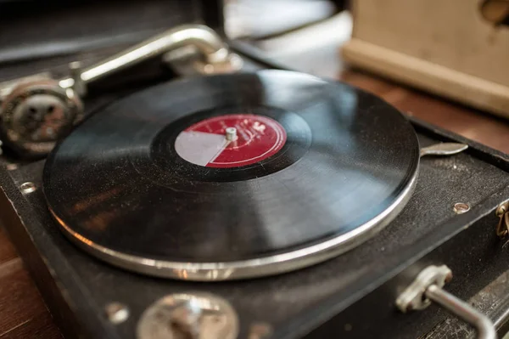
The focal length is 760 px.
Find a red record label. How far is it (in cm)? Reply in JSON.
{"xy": [231, 140], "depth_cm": 54.1}
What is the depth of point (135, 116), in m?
0.580
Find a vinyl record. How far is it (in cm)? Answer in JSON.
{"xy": [232, 175], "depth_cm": 49.2}
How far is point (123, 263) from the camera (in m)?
0.436
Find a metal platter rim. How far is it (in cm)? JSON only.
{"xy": [248, 265], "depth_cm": 42.3}
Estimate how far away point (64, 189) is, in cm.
48.8
